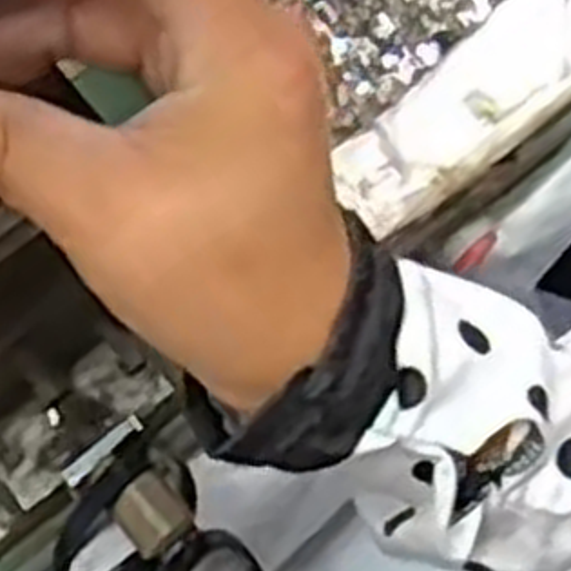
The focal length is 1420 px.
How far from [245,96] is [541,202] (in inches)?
10.50

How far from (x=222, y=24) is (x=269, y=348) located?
6.8cm

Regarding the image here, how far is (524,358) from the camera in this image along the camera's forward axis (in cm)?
32.7

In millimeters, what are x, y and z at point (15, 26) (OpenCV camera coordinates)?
(-54, -52, 279)

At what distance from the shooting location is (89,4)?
0.922ft

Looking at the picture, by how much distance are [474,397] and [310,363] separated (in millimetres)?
40

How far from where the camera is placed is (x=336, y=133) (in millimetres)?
447

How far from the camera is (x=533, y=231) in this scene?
519 mm

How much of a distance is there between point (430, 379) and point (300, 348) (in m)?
0.03

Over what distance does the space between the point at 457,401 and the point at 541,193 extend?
21.9 centimetres

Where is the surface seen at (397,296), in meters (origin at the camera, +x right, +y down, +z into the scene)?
(0.024, 0.002, 0.309)

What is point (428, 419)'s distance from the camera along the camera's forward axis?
1.009 feet

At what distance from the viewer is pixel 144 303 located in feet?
0.93

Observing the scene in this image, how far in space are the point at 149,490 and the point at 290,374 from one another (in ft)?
0.36

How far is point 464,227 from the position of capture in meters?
0.48

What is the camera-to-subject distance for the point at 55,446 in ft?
1.32

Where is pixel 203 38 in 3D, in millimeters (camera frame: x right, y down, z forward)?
(-15, -46, 264)

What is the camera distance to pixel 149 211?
0.900ft
